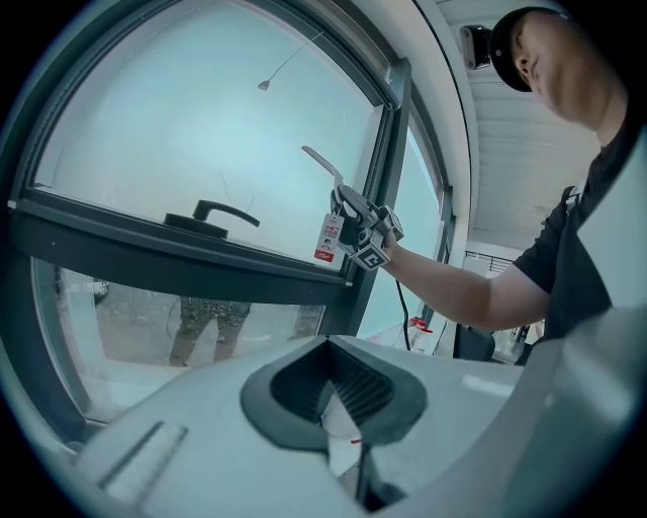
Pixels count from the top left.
depth at the squeegee seen at column 322, row 162 (millimetres): 380
more remote of the point at column 253, row 329 and the point at column 289, row 134: point at column 253, row 329
distance from the point at column 190, row 289 to the squeegee seen at column 322, row 162 (millimetres): 428
more remote of the point at column 211, row 321 and the point at column 198, row 223: point at column 211, row 321
nearest to cam (the point at column 369, row 205|the point at column 190, row 289): point at column 190, row 289
